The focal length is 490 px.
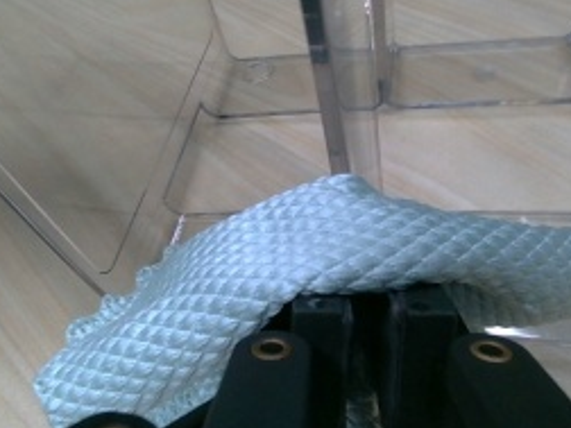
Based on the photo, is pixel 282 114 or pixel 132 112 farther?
pixel 132 112

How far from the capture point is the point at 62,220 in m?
0.21

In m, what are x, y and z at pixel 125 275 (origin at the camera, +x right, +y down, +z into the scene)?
(-0.058, 0.023, 0.182)

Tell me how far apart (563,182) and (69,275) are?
0.18 meters

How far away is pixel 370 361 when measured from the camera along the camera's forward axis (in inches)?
3.43

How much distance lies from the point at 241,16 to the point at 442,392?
25.2 centimetres

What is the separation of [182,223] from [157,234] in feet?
0.03

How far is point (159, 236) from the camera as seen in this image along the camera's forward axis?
190 millimetres

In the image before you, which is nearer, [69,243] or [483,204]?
[483,204]

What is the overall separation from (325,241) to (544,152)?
5.08 inches

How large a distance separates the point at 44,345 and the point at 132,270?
1.51 inches

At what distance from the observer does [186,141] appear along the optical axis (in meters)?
0.22

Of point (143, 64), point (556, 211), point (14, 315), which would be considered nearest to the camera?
point (556, 211)

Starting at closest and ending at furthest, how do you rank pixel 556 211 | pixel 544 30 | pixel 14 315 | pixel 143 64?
1. pixel 556 211
2. pixel 14 315
3. pixel 544 30
4. pixel 143 64

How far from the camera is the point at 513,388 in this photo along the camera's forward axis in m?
0.06

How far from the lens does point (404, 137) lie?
19.5 cm

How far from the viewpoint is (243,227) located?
9.3cm

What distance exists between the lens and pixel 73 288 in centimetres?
18.3

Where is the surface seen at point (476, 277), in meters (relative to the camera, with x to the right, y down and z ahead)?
(0.034, 0.011, 0.085)

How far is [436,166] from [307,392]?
0.14 m

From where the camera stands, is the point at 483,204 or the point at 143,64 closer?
the point at 483,204

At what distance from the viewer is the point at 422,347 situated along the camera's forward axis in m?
0.07

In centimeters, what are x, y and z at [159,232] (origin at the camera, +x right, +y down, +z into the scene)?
(-4.8, 0.7, 19.2)
